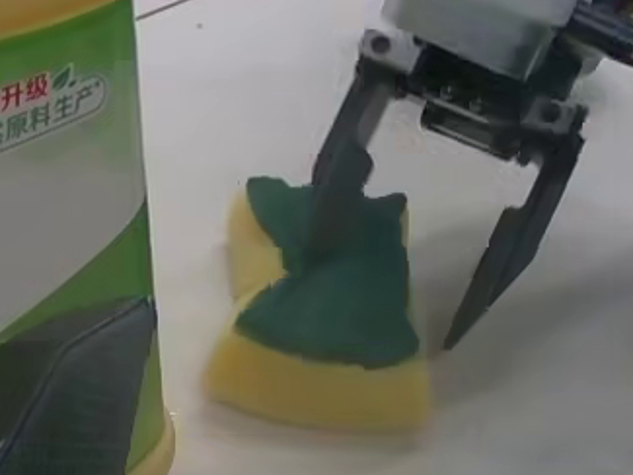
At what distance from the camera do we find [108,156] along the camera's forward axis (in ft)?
0.410

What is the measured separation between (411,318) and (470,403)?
3.7 cm

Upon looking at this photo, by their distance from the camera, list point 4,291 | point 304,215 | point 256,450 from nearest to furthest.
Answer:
point 4,291 → point 256,450 → point 304,215

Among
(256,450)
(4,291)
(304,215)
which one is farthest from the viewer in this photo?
(304,215)

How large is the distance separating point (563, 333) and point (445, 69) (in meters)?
0.098

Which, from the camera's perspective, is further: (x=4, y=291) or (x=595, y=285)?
(x=595, y=285)

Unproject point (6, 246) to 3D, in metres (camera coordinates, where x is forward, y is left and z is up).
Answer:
(0.116, 0.045, -0.001)

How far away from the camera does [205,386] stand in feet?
0.752

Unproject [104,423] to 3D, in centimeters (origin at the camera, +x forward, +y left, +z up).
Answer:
(8.3, 2.3, -2.0)

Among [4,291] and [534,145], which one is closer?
[4,291]

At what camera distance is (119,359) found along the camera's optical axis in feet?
0.290

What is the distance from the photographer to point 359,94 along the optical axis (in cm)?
24.3

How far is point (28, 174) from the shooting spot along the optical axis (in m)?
0.114

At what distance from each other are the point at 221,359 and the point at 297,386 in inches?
0.97

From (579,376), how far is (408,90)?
10.7cm

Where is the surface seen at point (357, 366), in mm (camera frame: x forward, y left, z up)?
(233, -13, -40)

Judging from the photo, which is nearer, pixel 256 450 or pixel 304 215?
pixel 256 450

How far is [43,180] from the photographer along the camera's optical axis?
0.382 feet

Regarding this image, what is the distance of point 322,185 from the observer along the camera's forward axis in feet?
0.835

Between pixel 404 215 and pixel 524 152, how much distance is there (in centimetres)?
5.7

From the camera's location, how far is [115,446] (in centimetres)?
8.7

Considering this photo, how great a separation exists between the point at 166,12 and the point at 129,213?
349 millimetres

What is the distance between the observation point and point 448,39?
8.40 inches
